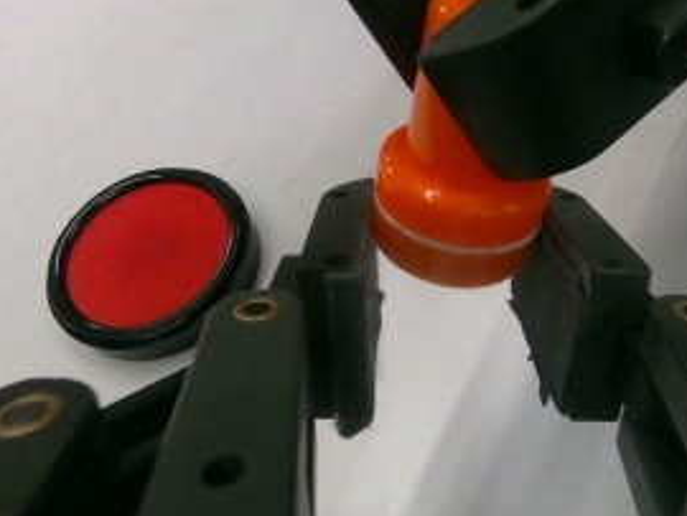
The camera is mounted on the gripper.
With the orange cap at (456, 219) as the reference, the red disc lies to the left in the picture.
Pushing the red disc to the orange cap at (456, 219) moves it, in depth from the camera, closer
